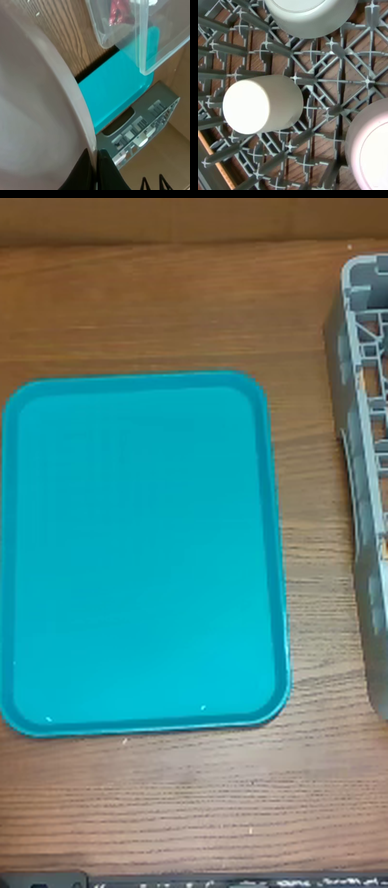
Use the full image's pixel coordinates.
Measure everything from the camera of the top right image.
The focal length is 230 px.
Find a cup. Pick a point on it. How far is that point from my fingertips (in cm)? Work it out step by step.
Where the fingertips would meet: pixel (285, 161), depth ≈ 9.5 cm
Cup: pixel (263, 104), depth ≈ 23.1 cm
Forward = object depth - fingertip depth = 23.1 - 9.5 = 13.6 cm
Right of the fingertips ≈ -2.2 cm
Down from the fingertips ≈ -0.8 cm
Distance = √(forward² + right² + down²) = √(13.6² + (-2.2)² + (-0.8)²) = 13.8 cm
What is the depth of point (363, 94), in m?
0.299
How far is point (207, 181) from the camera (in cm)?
32.4
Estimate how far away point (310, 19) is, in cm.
24.5
